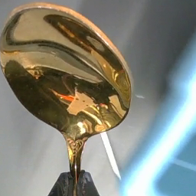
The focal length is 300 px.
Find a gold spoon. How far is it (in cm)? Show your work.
Location: (66, 71)
Edges: (31, 113), (124, 62)
Apparent size = sqrt((124 - 31)^2 + (113 - 62)^2) = 106 px
Physical size ≈ 4.3 cm
Distance from the camera = focal length * physical size / apparent size = 300 * 4.3 / 106 = 12.2 cm
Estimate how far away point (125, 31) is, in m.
0.213
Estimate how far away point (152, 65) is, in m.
0.229
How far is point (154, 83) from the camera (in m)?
0.237
